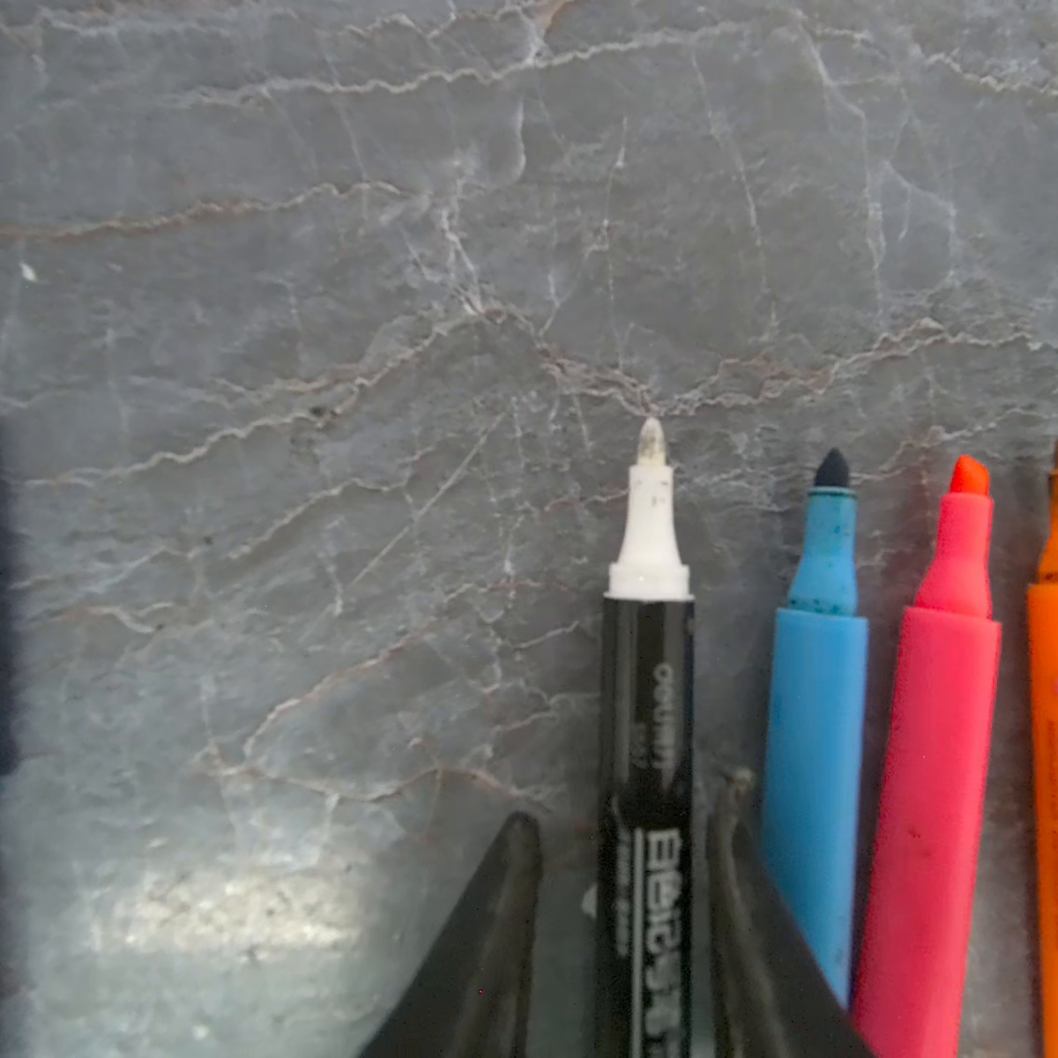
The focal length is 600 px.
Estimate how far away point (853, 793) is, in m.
0.092
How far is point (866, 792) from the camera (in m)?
0.104
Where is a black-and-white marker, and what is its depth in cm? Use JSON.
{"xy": [648, 715], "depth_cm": 8.8}
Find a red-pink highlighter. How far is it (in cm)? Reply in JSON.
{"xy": [943, 733], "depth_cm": 9.4}
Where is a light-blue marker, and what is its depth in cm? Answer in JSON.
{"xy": [818, 715], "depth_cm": 9.1}
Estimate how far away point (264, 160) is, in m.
0.098
